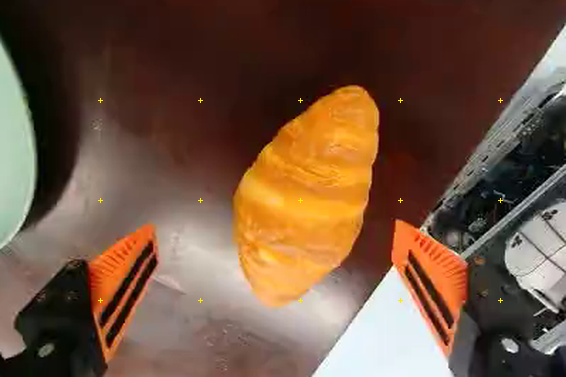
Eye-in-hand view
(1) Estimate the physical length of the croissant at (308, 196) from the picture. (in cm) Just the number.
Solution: 10.9
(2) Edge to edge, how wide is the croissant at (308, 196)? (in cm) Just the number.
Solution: 6.5
